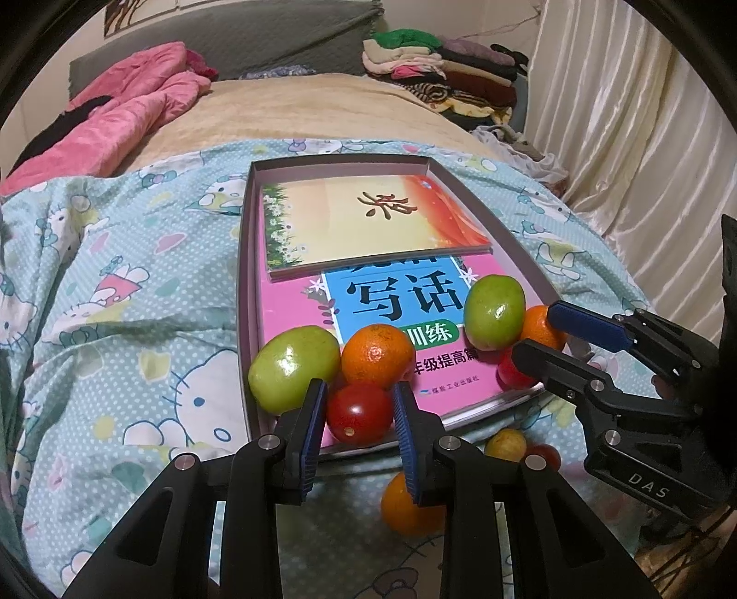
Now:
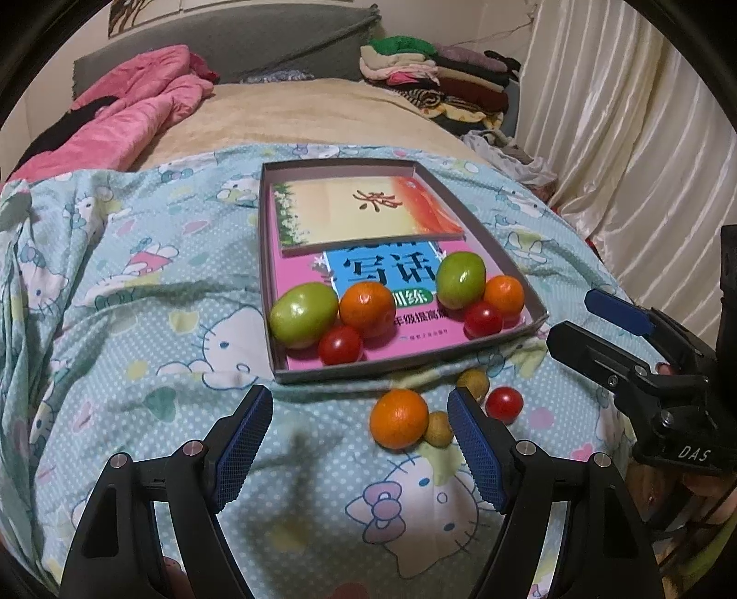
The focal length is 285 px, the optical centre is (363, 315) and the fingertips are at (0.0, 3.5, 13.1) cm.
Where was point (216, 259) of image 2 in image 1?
[188, 287]
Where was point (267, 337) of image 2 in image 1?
[245, 405]
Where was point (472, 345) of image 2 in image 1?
[511, 401]
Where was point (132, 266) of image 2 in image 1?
[100, 292]
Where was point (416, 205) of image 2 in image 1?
[433, 210]
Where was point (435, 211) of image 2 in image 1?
[456, 217]
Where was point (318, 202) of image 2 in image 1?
[316, 207]
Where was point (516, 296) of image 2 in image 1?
[559, 332]
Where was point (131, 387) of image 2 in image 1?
[96, 454]
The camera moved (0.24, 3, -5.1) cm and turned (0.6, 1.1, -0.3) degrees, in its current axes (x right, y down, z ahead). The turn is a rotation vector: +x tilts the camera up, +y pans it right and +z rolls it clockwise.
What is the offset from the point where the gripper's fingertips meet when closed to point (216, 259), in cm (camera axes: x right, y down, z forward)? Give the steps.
Same point in image 1: (188, 287)
Lens distortion: too large to triangulate
Estimated depth ≈ 21.6 cm
Right of the camera ≈ -12.4 cm
Down from the camera ≈ -4.8 cm
Offset = (right, down, depth) − fingertips = (-12.4, -4.8, 21.6) − (0.0, 3.5, 13.1) = (-12.4, -8.3, 8.5) cm
Would the fingertips close on that exact spot? no
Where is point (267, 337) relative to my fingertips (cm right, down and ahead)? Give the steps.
Same point in image 1: (245, 405)
Lens distortion: too large to triangulate
Estimated depth ≈ 16.5 cm
Right of the camera ≈ -5.8 cm
Down from the camera ≈ 1.3 cm
Offset = (right, down, depth) − fingertips = (-5.8, 1.3, 16.5) − (0.0, 3.5, 13.1) = (-5.8, -2.2, 3.4) cm
Would the fingertips close on that exact spot? no
